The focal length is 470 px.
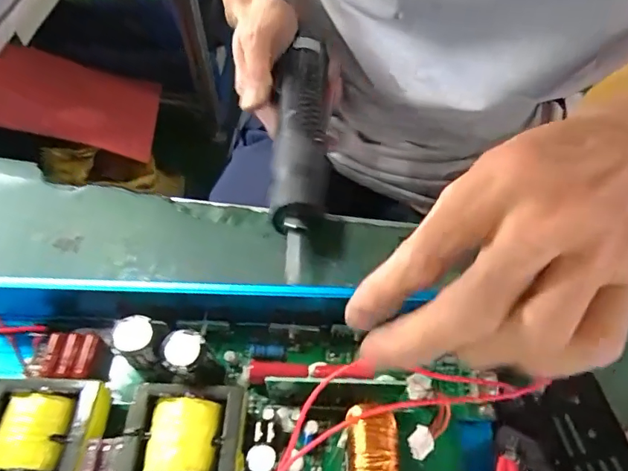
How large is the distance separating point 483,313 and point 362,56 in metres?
0.30

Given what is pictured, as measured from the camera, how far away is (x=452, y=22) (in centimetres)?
33.2

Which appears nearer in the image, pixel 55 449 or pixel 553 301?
pixel 553 301

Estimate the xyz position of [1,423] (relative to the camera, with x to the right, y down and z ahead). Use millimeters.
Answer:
(-126, 75, 187)

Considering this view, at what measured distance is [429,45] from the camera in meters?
0.35

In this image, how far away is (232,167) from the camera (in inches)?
18.22

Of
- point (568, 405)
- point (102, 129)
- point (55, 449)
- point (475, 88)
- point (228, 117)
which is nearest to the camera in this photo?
point (55, 449)

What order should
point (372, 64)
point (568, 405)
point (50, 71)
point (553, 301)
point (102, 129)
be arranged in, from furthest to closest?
1. point (102, 129)
2. point (50, 71)
3. point (372, 64)
4. point (568, 405)
5. point (553, 301)

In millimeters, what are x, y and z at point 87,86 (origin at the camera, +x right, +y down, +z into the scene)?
(-515, -338, 1063)

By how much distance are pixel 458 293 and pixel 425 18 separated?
262 millimetres

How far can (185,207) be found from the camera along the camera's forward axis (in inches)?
12.12

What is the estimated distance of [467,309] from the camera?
14.6cm

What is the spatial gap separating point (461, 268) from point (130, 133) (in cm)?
113.9

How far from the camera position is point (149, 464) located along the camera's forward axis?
0.18m

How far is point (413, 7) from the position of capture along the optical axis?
341 mm

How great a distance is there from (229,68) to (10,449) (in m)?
1.22

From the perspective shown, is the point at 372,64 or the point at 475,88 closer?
the point at 475,88

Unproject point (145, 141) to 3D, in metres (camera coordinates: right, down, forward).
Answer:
(-0.426, -0.237, 1.180)

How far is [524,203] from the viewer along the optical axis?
15.6 centimetres

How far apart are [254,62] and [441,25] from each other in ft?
0.45

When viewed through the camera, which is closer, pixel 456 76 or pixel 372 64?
pixel 456 76

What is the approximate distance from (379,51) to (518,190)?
10.37 inches

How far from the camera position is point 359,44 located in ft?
1.28
